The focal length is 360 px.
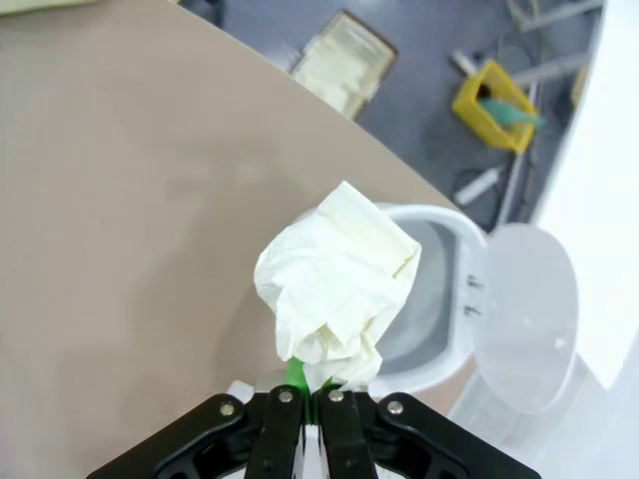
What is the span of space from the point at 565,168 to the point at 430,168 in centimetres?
97.1

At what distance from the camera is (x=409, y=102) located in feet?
4.491

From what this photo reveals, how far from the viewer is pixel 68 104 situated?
0.257 meters

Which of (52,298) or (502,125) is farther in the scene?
(502,125)

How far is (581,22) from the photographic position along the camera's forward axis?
5.739 feet

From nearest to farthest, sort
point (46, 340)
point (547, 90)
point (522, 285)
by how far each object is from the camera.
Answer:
point (522, 285) → point (46, 340) → point (547, 90)

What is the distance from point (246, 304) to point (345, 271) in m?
0.237

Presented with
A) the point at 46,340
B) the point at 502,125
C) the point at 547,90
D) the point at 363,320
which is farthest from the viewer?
the point at 547,90

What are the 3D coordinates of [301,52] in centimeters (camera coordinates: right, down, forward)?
(-6.0, -65.9, 108.9)

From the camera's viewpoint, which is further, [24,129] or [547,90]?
[547,90]

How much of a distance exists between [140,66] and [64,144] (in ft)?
0.325

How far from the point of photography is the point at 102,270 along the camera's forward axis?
0.940ft

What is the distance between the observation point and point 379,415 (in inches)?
3.67

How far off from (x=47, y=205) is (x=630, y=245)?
98.3 centimetres

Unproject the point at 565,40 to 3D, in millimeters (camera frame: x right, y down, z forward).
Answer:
(1602, -1359, 1678)

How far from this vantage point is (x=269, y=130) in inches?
12.64

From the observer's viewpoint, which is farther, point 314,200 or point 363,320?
point 314,200

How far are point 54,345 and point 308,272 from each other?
1.022 ft

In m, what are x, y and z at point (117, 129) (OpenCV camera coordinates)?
(-0.180, -0.107, 0.276)

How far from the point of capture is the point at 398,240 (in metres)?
0.119

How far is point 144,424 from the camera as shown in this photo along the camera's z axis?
31.2cm

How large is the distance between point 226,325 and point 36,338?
0.197 metres

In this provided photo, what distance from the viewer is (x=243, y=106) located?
12.22 inches
